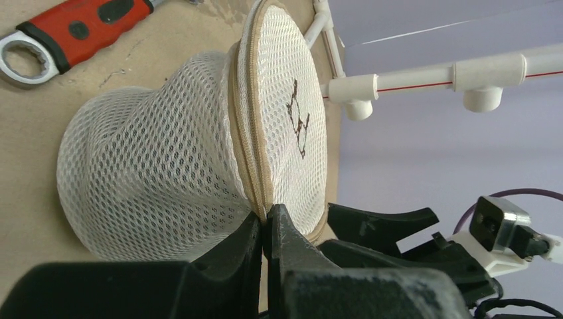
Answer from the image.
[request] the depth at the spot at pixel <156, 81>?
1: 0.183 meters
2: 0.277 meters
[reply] 2
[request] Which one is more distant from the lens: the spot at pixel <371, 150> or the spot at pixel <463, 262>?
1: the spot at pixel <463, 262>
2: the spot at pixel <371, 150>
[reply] 2
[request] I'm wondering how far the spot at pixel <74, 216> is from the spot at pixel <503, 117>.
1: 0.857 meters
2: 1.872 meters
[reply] 1
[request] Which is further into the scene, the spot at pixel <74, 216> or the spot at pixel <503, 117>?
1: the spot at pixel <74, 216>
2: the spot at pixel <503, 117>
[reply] 2
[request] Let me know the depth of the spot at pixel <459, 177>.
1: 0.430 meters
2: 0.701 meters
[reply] 2
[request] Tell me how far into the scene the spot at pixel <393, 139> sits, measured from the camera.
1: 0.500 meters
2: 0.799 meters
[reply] 2
